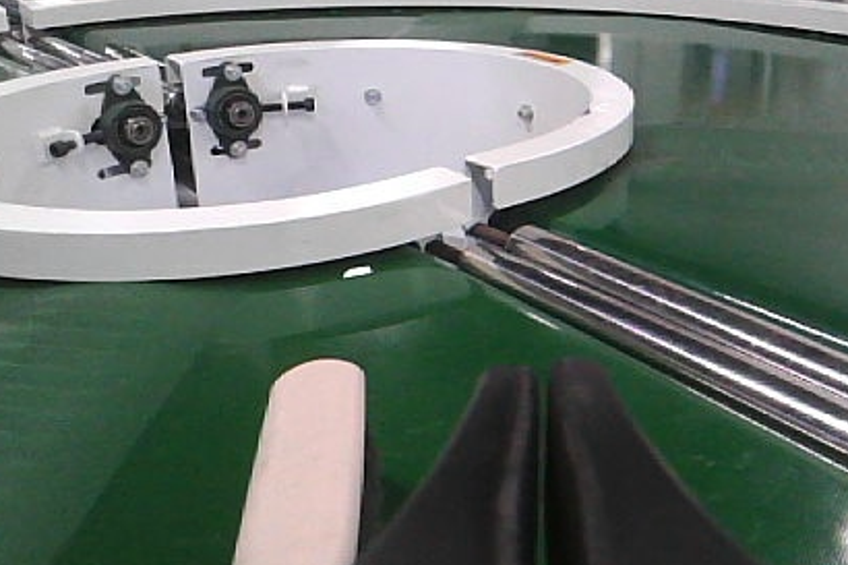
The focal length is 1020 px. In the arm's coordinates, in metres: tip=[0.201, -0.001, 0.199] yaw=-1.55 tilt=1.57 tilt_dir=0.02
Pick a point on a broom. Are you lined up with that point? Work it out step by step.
Broom: at (296, 514)
Spot straight below the gripper: (537, 437)
Gap right in the image ~ -0.071 m
Gap up in the image ~ 0.159 m, after correcting for the viewing angle (in raw pixels, the point is below the landing spot)
Image right, in the arm's axes = (cos(yaw), sin(yaw)) = (cos(-1.55), sin(-1.55)) = (0.021, -1.000)
Image up, in the arm's axes = (-sin(yaw), cos(yaw)) = (1.000, 0.021)
Move = gap right * image right + gap up * image up = -0.071 * (0.021, -1.000) + 0.159 * (1.000, 0.021) = (0.158, 0.074) m
New position = tip + move = (0.201, -0.001) + (0.158, 0.074) = (0.359, 0.073) m
Length of the move = sqrt(0.158**2 + 0.074**2) = 0.174 m
Lined up (within 0.02 m)? 0.174 >= 0.02, so no
